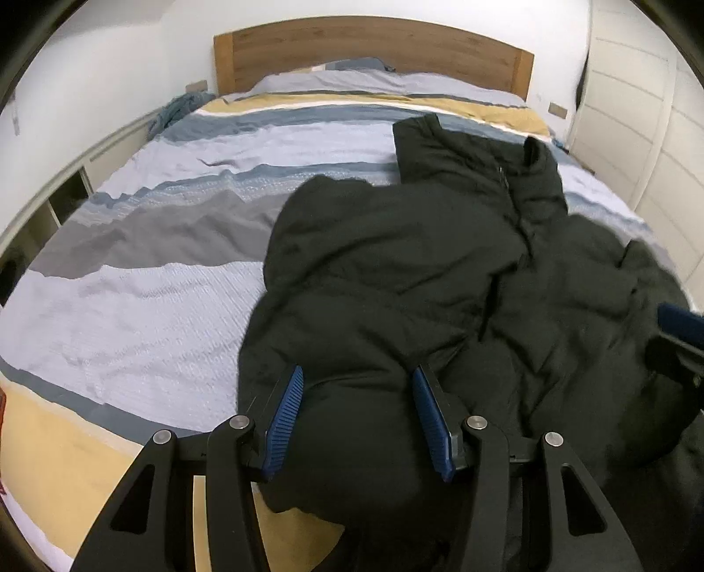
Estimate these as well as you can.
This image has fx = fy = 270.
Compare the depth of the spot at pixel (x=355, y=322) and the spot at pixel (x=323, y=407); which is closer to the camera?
spot at pixel (x=323, y=407)
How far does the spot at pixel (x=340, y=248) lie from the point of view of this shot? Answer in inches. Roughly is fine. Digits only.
6
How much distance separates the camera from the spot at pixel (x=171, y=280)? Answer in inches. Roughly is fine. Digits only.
9
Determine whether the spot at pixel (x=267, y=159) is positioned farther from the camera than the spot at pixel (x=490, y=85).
No.
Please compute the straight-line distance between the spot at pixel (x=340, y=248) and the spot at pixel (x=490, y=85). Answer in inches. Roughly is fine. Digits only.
65
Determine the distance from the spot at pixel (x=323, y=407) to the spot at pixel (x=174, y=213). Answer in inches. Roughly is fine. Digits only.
15
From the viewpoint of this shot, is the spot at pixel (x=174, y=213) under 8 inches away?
No.
